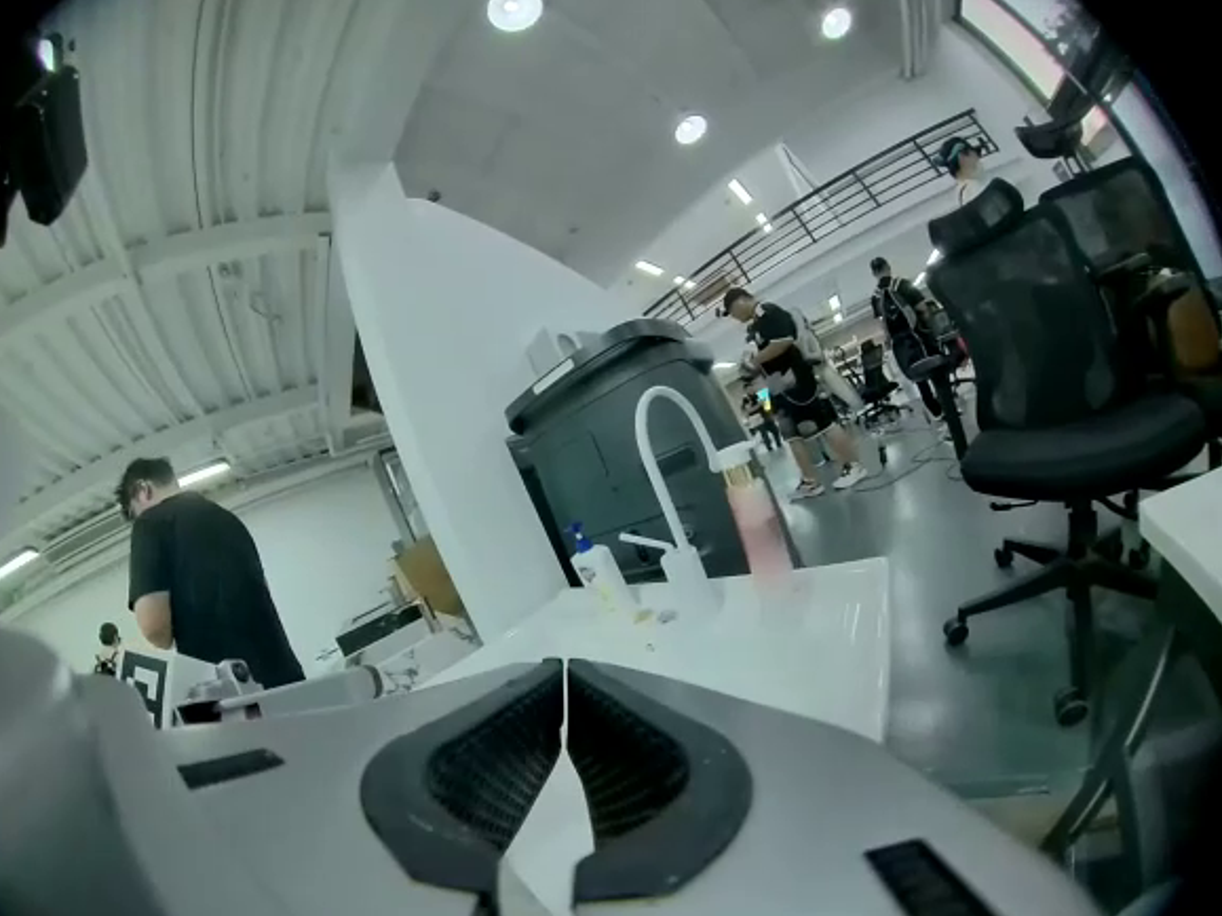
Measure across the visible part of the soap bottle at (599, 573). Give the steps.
Physical size ≈ 19.1 cm
Edge pixels: (574, 524), (619, 613)
Size in the image = √((619 − 574)² + (613 − 524)²) = 100 px
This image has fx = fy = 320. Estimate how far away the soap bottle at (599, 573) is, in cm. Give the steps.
Depth = focal length × physical size ÷ size in the image = 320 × 19.1 ÷ 100 = 61.1 cm
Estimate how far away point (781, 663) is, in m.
0.28
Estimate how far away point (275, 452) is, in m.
2.60
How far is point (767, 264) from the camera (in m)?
3.81
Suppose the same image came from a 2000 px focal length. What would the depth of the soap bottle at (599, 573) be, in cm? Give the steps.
Depth = focal length × physical size ÷ size in the image = 2000 × 19.1 ÷ 100 = 382.0 cm
